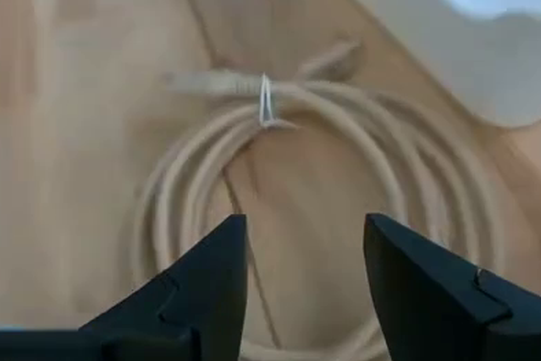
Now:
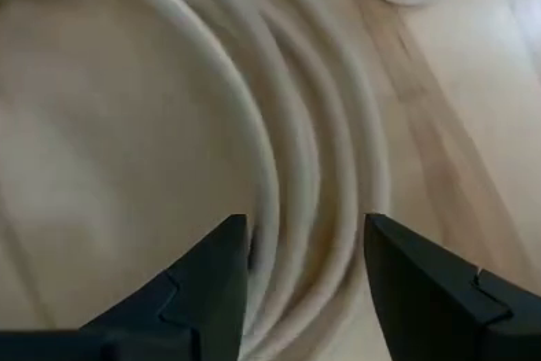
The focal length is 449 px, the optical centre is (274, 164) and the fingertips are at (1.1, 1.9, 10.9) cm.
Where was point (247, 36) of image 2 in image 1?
[400, 150]
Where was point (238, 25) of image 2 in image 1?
[394, 142]
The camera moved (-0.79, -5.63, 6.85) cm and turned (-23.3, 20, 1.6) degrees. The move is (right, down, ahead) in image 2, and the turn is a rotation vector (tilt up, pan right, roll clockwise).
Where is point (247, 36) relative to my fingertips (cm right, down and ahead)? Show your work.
Same point in image 1: (400, 150)
Lens distortion: small
With the camera's turn undone = (400, 150) rotated by (23.3, -20, -1.6) degrees = (239, -45)
Parallax in y = -45 - 36 = -81 px
Pixels from centre = -45 - 164 = -209 px
Depth = (focal length * move down - pixels from centre * move ahead) / parallax = (449 * (-5.63) - (-209) * 6.85) / (-81) = (-2527.87 - (-1431.65)) / (-81) = -1096.22 / (-81) = 13.5 cm
Right of the camera = (x - centre x) * depth / focal length = (247 - 274) * 13.5 / 449 = -0.8 cm
Down from the camera = (y - centre y) * depth / focal length = (36 - 164) * 13.5 / 449 = -3.8 cm
Offset = (right, down, depth) - fingertips = (-0.8, -3.8, 13.5) - (1.1, 1.9, 10.9) = (-1.9, -5.7, 2.6) cm
Between the fingers? no
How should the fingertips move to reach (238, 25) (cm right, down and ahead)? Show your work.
Same point in image 1: (394, 142)
Lens distortion: small
With the camera's turn undone = (394, 142) rotated by (23.3, -20, -1.6) degrees = (233, -55)
Parallax in y = -55 - 25 = -80 px
Pixels from centre = -55 - 164 = -219 px
Depth = (focal length * move down - pixels from centre * move ahead) / parallax = (449 * (-5.63) - (-219) * 6.85) / (-80) = (-2527.87 - (-1500.15)) / (-80) = -1027.72 / (-80) = 12.8 cm
Right of the camera = (x - centre x) * depth / focal length = (238 - 274) * 12.8 / 449 = -1.0 cm
Down from the camera = (y - centre y) * depth / focal length = (25 - 164) * 12.8 / 449 = -4.0 cm
Offset = (right, down, depth) - fingertips = (-1.0, -4.0, 12.8) - (1.1, 1.9, 10.9) = (-2.1, -5.9, 1.9) cm
Between the fingers? no
